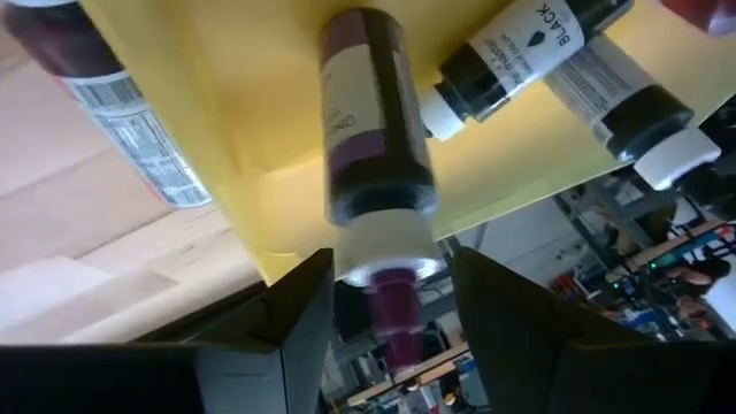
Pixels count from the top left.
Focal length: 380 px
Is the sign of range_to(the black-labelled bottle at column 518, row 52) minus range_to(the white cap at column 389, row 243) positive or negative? Positive
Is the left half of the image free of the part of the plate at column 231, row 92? No
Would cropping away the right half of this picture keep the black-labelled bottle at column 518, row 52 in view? No
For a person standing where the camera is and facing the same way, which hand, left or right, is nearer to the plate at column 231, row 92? Left
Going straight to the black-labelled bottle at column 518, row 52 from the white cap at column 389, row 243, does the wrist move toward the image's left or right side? Right
